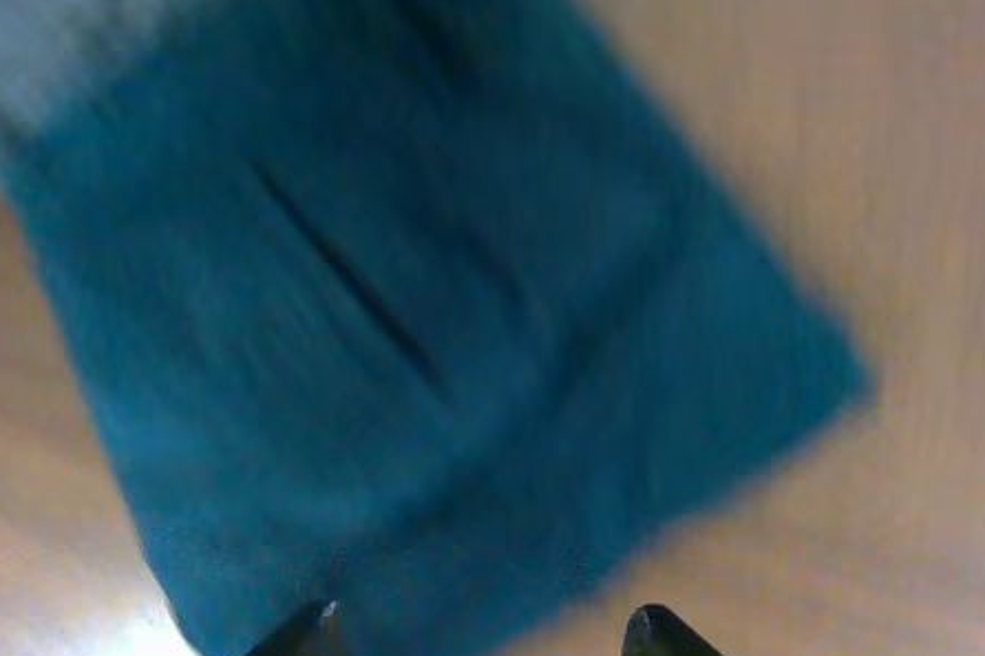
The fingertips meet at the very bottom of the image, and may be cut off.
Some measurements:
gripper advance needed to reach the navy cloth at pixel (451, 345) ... 0.181 m
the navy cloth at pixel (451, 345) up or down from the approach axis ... down
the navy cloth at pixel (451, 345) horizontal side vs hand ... left
